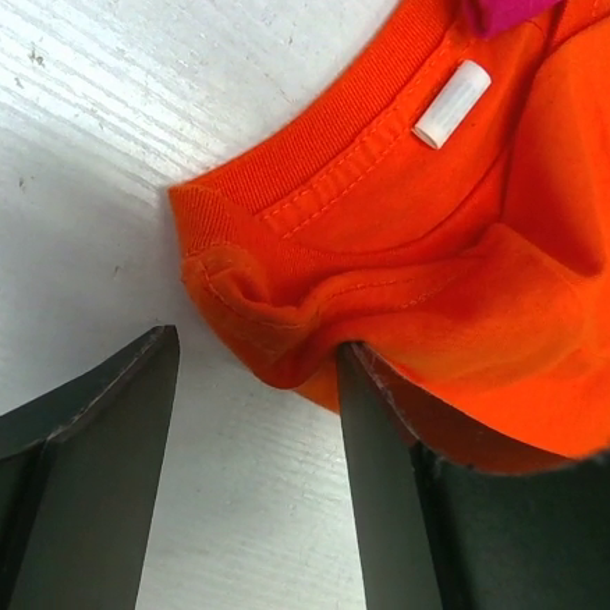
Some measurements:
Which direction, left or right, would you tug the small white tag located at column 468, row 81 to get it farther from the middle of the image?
right
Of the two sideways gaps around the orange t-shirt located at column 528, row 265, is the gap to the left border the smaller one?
no
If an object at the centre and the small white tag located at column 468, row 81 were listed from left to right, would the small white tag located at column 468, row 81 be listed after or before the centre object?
after
